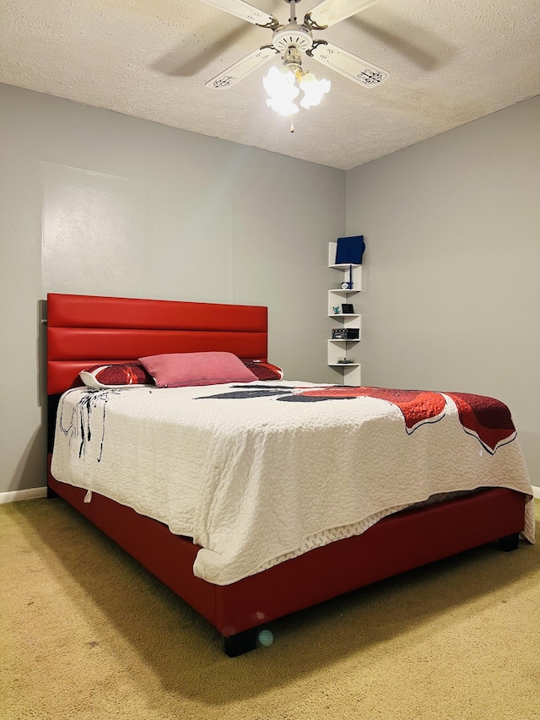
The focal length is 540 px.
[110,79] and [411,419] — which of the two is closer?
[411,419]

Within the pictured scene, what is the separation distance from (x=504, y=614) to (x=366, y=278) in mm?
3232

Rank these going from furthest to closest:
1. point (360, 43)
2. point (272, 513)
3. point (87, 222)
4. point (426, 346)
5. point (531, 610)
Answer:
1. point (426, 346)
2. point (87, 222)
3. point (360, 43)
4. point (531, 610)
5. point (272, 513)

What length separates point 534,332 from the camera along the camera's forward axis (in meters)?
3.42

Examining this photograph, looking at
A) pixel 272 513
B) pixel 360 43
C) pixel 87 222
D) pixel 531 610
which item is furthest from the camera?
pixel 87 222

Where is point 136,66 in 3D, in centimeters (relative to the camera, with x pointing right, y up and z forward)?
(-75, 165, 301)

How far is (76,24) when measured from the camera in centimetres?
261

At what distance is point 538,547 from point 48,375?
2820mm

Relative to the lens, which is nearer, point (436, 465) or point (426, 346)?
point (436, 465)

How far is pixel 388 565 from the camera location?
1940mm

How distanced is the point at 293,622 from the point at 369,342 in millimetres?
3139

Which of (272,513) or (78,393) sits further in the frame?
(78,393)

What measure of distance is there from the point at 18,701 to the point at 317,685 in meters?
0.78

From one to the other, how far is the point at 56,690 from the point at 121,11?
2739 mm

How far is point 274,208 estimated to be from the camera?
14.4 ft

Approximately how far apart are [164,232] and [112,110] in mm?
854

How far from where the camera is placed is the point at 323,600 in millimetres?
1750

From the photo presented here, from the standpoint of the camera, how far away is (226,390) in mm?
2738

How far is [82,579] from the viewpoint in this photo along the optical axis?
2154mm

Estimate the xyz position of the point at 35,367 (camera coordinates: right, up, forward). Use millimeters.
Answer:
(-1467, -47, 3346)

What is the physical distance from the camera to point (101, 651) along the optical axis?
163 cm

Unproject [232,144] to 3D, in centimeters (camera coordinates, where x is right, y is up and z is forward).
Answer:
(-29, 167, 415)

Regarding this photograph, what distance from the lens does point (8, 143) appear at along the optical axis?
3.23 metres
